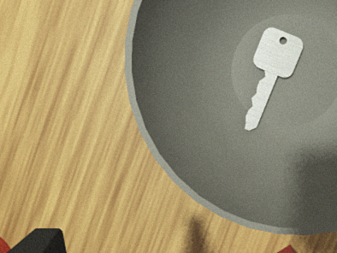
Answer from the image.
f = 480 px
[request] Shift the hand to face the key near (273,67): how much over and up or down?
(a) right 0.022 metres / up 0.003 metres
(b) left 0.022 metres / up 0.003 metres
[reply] (a) right 0.022 metres / up 0.003 metres
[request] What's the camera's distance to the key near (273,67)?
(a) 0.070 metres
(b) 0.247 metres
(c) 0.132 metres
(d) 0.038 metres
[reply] (b) 0.247 metres
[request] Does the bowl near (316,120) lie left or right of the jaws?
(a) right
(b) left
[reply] (a) right
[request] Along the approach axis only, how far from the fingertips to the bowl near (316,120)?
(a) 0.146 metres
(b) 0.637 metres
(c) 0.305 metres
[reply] (a) 0.146 metres
